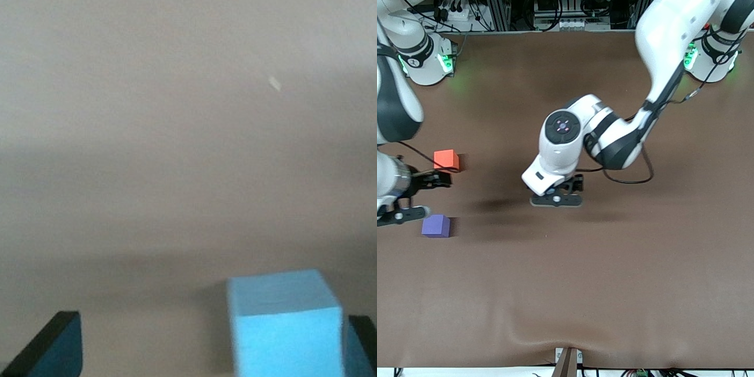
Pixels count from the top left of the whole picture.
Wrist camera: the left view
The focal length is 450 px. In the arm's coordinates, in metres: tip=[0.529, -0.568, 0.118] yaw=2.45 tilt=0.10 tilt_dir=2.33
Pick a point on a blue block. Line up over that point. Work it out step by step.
Blue block: at (285, 343)
Going straight down, the gripper lands at: (207, 250)
Gap right in the picture ~ 0.038 m
Gap up in the picture ~ -0.035 m
Picture right, in the arm's axes = (cos(yaw), sin(yaw)) = (cos(2.45), sin(2.45)) = (-0.770, 0.638)
Picture up, in the arm's axes = (-sin(yaw), cos(yaw)) = (-0.638, -0.770)
Move = gap right * picture right + gap up * picture up = 0.038 * (-0.770, 0.638) + (-0.035) * (-0.638, -0.770) = (-0.007, 0.051) m
Target = tip + move = (0.529, -0.568) + (-0.007, 0.051) = (0.522, -0.517) m
Length of the move = sqrt((-0.007)**2 + 0.051**2) = 0.051 m
Lined up already (within 0.02 m)? 0.051 >= 0.02, so no
